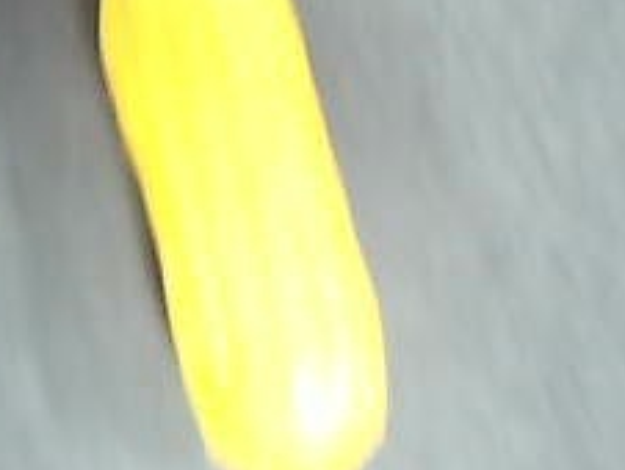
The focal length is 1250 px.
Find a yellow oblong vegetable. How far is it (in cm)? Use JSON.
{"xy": [272, 299], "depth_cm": 25.8}
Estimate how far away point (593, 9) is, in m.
0.319
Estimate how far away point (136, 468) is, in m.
0.288
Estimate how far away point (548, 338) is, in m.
0.313
